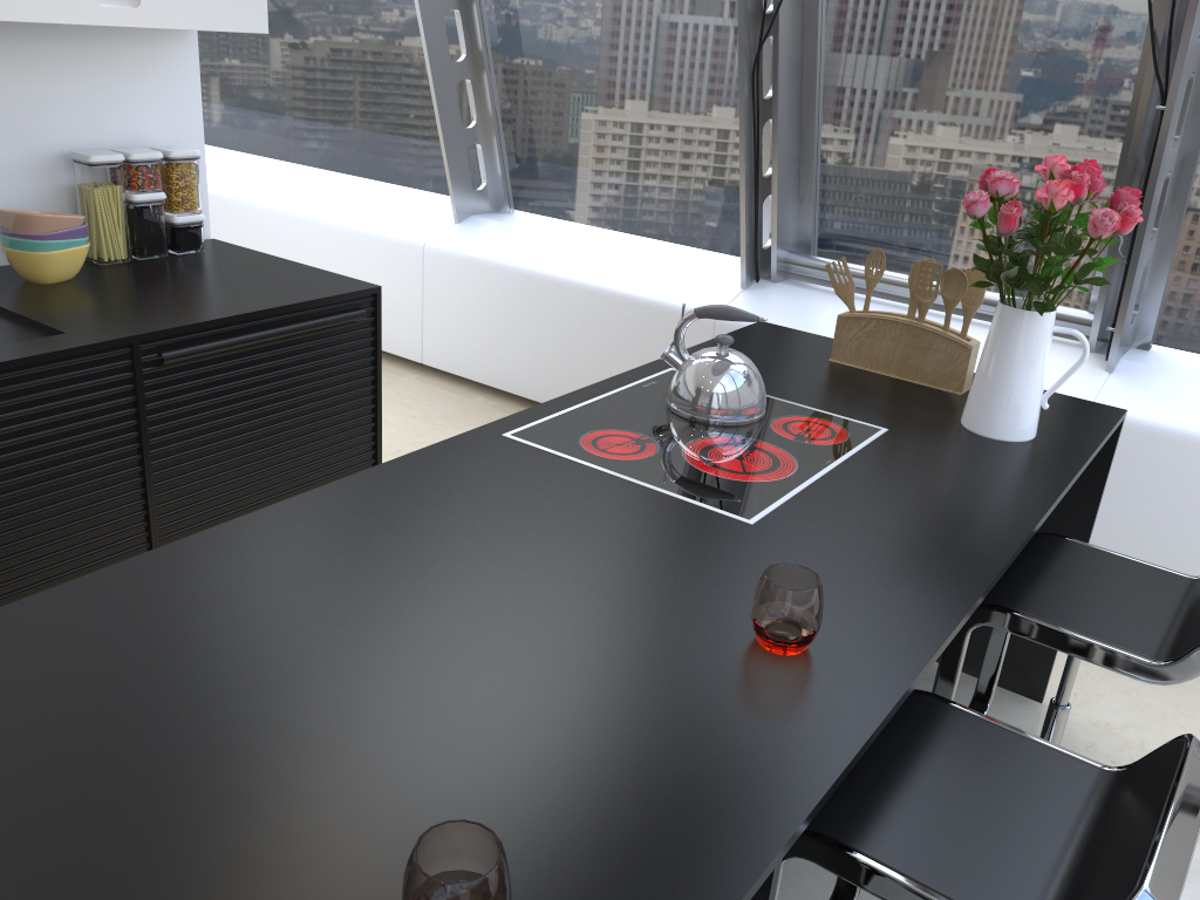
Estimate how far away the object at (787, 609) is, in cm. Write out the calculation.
Edge pixels: (787, 564), (787, 655)
True size ≈ 12.5 cm
Apparent size = 655 − 564 = 91 px
Focal length ≈ 1040 px
Distance = focal length × true size ÷ apparent size = 1040 × 12.5 ÷ 91 = 142.9 cm
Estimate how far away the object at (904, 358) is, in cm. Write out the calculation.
Edge pixels: (834, 329), (975, 366)
True size ≈ 37.0 cm
Apparent size = √((975 − 834)² + (366 − 329)²) = 146 px
Distance = focal length × true size ÷ apparent size = 1040 × 37.0 ÷ 146 = 263.6 cm
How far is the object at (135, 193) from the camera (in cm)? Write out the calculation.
Edge pixels: (79, 205), (199, 205)
True size ≈ 36.5 cm
Apparent size = 199 − 79 = 120 px
Distance = focal length × true size ÷ apparent size = 1040 × 36.5 ÷ 120 = 316.3 cm
